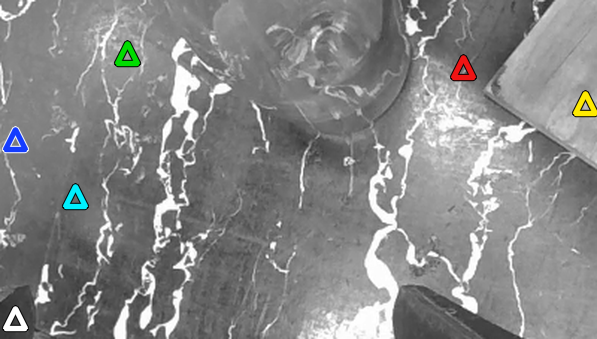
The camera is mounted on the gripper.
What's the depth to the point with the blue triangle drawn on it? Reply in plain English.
0.430m from the camera.
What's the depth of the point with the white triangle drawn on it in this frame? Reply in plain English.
Approximately 0.128m.
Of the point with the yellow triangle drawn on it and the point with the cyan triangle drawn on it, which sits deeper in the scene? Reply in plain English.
The farther one is the point with the cyan triangle drawn on it.
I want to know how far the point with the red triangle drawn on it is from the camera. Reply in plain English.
Approximately 0.368m.
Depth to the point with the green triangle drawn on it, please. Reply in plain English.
About 0.414m from the camera.
